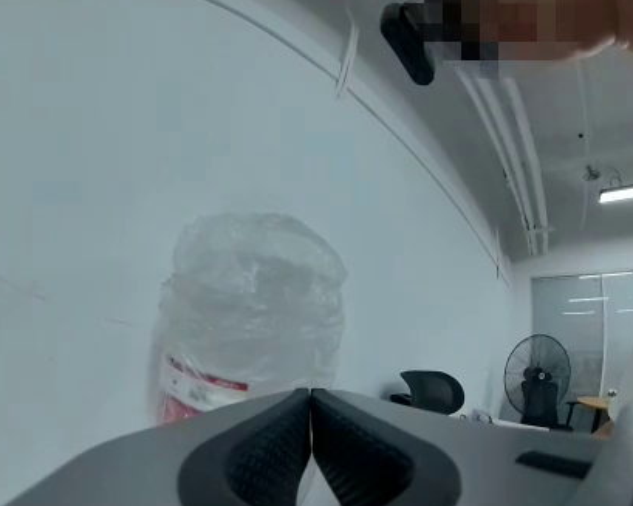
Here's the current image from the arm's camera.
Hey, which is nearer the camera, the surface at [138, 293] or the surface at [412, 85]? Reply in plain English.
Depth-wise, of the surface at [138, 293] and the surface at [412, 85], the nearer is the surface at [138, 293].
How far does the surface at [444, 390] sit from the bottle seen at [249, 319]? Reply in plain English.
Measured point to point, the bottle seen at [249, 319] and the surface at [444, 390] are 0.830 meters apart.
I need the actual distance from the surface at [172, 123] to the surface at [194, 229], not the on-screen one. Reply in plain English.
The real-world distance between the surface at [172, 123] and the surface at [194, 229] is approximately 0.352 meters.
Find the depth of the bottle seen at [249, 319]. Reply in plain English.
Judging by eye, the bottle seen at [249, 319] is 0.222 meters from the camera.
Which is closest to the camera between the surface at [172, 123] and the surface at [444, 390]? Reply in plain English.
Comparing how far the surface at [172, 123] and the surface at [444, 390] are from the camera, the nearer is the surface at [172, 123].
